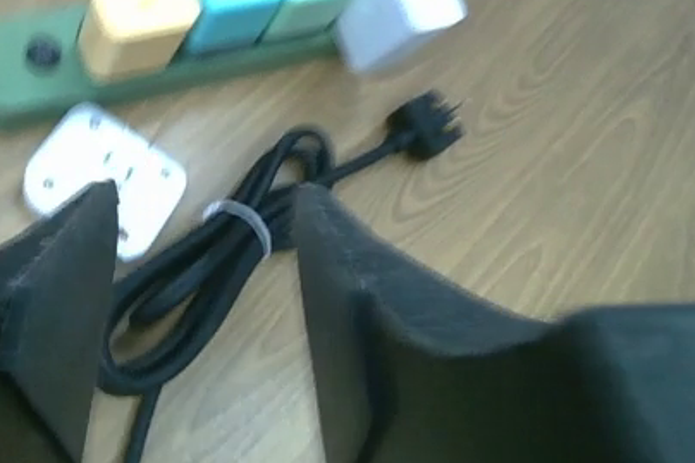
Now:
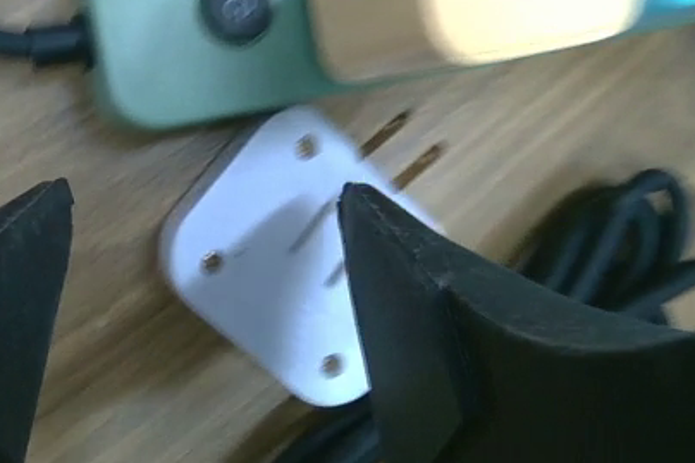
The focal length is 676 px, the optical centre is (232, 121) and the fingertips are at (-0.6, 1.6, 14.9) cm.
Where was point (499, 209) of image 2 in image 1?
[224, 164]
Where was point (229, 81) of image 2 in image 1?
[43, 87]
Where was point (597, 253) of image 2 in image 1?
[270, 168]
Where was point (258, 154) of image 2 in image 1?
[67, 128]
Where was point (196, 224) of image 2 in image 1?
[37, 164]
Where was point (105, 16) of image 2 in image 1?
out of view
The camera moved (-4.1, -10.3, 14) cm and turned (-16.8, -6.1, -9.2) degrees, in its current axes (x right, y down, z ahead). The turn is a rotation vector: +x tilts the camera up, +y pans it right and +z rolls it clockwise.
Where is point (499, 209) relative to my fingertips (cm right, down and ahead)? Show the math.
In image 1: (224, 164)
Lens distortion: small
With the camera's turn undone = (224, 164) rotated by (16.8, 6.1, 9.2) degrees = (306, -33)
Disparity in y = -33 - 209 = -242 px
Pixels from centre = -33 - 121 = -154 px
Depth = (focal length * move down - pixels from centre * move ahead) / disparity = (676 * (-10.3) - (-154) * 14) / (-242) = (-6962.8 - (-2156)) / (-242) = -4806.8 / (-242) = 19.9 cm
Right of the camera = (x - centre x) * depth / focal length = (499 - 232) * 19.9 / 676 = 7.9 cm
Down from the camera = (y - centre y) * depth / focal length = (209 - 121) * 19.9 / 676 = 2.6 cm
From the fingertips = (right, down, depth) - fingertips = (7.9, 2.6, 19.9) - (-0.6, 1.6, 14.9) = (8.5, 1.0, 5.0) cm
Between the fingers? no
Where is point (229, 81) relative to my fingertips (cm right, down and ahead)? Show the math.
In image 1: (43, 87)
Lens distortion: small
With the camera's turn undone = (43, 87) rotated by (16.8, 6.1, 9.2) degrees = (134, -143)
Disparity in y = -143 - 81 = -224 px
Pixels from centre = -143 - 121 = -264 px
Depth = (focal length * move down - pixels from centre * move ahead) / disparity = (676 * (-10.3) - (-264) * 14) / (-224) = (-6962.8 - (-3696)) / (-224) = -3266.8 / (-224) = 14.6 cm
Right of the camera = (x - centre x) * depth / focal length = (229 - 232) * 14.6 / 676 = -0.1 cm
Down from the camera = (y - centre y) * depth / focal length = (81 - 121) * 14.6 / 676 = -0.9 cm
From the fingertips = (right, down, depth) - fingertips = (-0.1, -0.9, 14.6) - (-0.6, 1.6, 14.9) = (0.5, -2.5, -0.3) cm
Between the fingers? no
